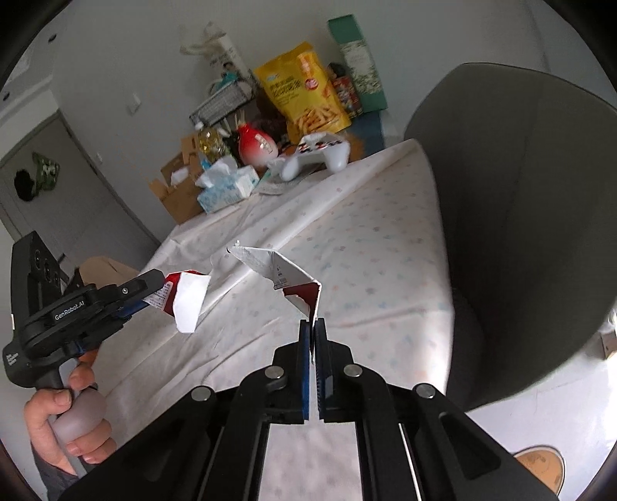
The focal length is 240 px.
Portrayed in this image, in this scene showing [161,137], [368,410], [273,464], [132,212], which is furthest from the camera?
[132,212]

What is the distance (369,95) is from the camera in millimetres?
593

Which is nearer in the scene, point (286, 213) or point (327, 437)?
point (327, 437)

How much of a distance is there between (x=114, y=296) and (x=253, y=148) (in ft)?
1.752

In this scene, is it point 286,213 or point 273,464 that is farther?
point 286,213

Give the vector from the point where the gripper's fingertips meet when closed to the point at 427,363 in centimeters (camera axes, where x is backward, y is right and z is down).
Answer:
(-2.4, 8.9, 4.0)

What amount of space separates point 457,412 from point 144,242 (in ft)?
6.990

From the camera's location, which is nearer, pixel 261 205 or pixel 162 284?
pixel 162 284

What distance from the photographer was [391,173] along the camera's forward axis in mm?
332

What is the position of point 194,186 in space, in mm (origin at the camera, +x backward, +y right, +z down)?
(-553, -301, -205)

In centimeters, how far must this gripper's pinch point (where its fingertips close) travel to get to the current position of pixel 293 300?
1.9

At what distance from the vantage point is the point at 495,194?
0.274 metres

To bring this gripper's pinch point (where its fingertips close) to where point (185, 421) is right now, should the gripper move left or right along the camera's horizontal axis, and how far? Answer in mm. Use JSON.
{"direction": "left", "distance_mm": 38}

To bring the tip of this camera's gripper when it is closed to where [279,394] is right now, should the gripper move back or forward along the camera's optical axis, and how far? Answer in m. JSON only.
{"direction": "back", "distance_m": 0.057}

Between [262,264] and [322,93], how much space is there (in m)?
0.603

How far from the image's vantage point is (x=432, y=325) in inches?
6.80

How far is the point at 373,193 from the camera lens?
0.320m

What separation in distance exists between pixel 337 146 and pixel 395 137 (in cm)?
15.6

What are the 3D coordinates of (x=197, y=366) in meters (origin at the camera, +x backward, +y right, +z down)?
(-0.246, -0.135, 0.124)

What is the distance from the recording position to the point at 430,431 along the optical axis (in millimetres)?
48

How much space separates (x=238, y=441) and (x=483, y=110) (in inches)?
17.47

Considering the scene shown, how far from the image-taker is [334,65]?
0.515 metres

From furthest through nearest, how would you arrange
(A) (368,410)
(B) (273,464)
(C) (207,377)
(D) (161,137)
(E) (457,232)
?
(D) (161,137) → (E) (457,232) → (C) (207,377) → (B) (273,464) → (A) (368,410)

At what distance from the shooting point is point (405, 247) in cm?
23.5

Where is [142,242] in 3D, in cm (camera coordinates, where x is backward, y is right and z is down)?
(-161.1, -137.9, -18.1)

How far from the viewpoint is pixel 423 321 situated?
6.97 inches
